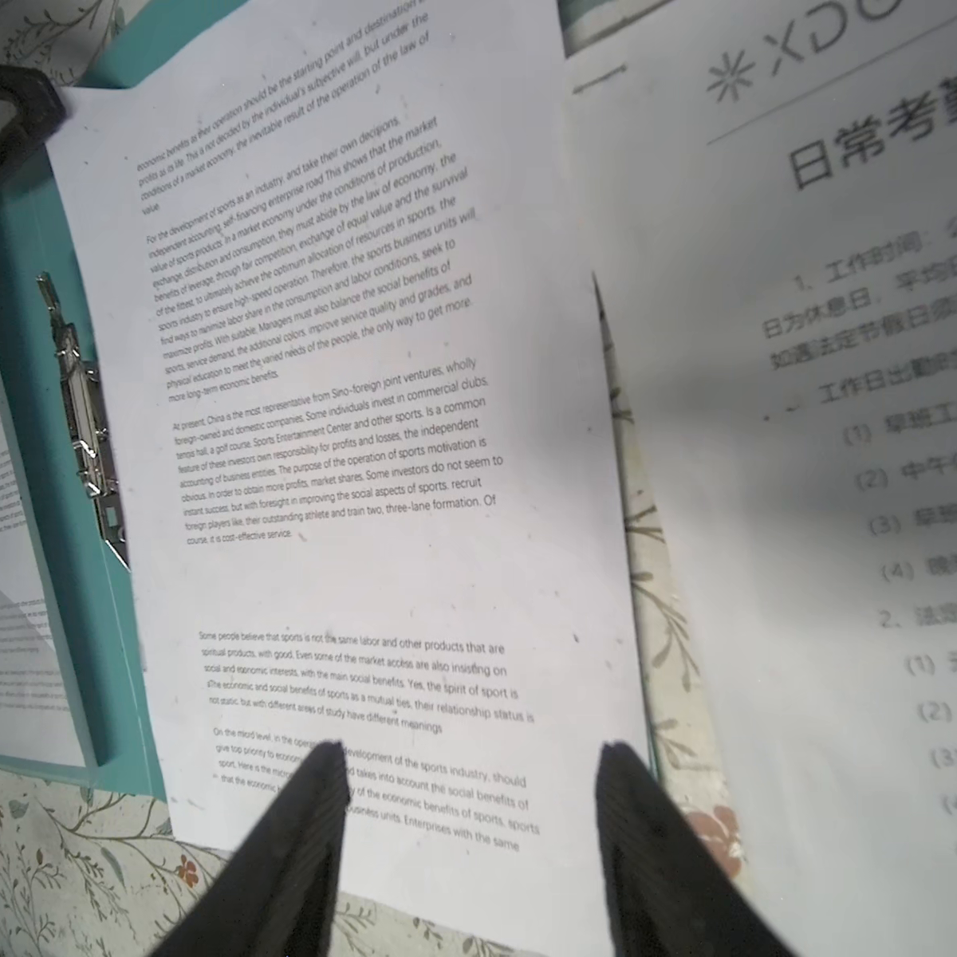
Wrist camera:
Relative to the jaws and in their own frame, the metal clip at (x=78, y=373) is 17.6 centimetres to the left, 1.3 centimetres up and 17.5 centimetres forward.
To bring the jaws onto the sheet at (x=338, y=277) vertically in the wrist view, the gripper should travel 5.9 centimetres up.
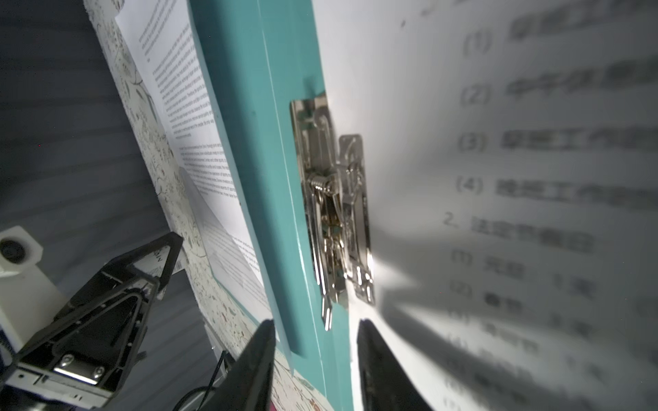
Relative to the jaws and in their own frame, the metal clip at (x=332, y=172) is 0.7 centimetres to the right, 5.6 centimetres up and 2.3 centimetres forward.
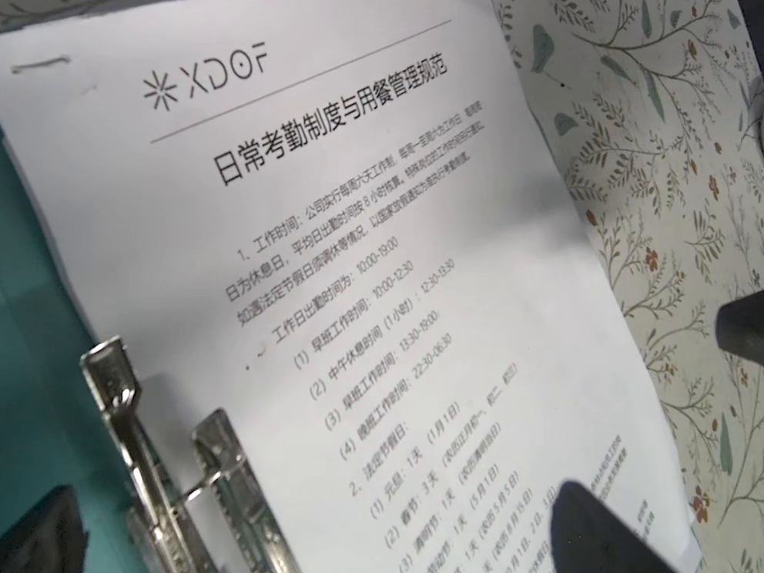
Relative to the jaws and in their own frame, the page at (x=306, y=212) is 0.1 centimetres to the left, 1.5 centimetres up and 8.6 centimetres forward.
